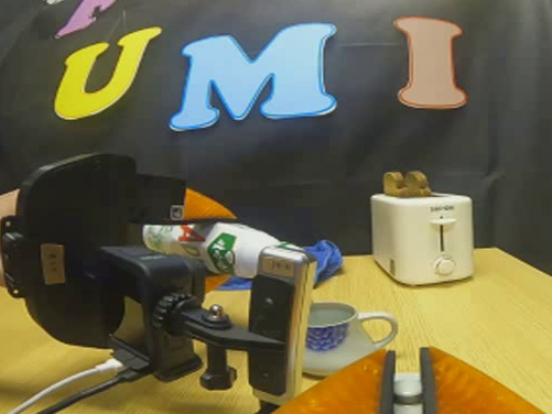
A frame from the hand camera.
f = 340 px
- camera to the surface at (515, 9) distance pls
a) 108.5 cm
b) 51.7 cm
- b)
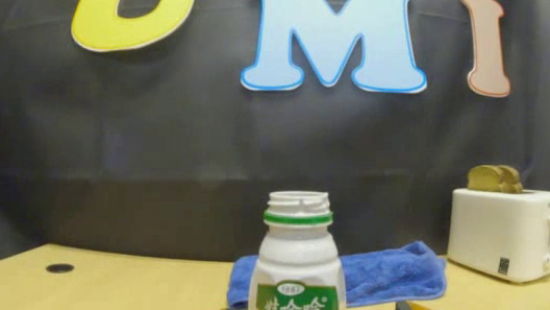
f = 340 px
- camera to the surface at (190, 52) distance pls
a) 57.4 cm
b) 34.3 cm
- a)
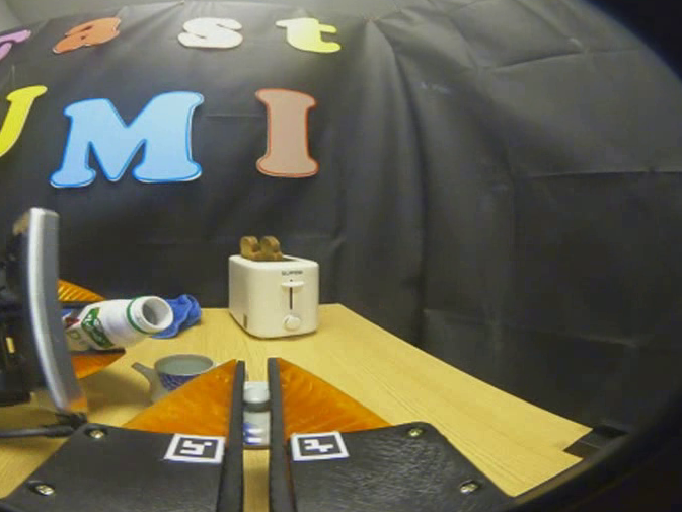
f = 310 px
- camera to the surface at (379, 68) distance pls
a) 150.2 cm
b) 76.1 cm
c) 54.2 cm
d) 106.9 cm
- b)
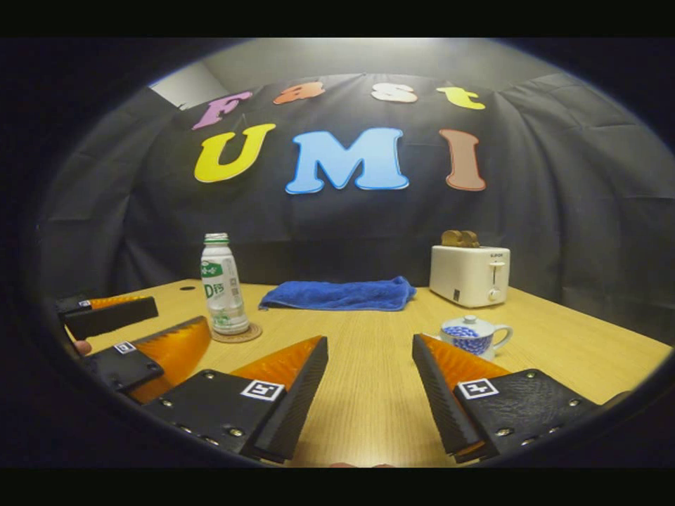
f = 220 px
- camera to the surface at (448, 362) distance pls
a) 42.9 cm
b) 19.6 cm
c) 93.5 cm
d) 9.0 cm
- d)
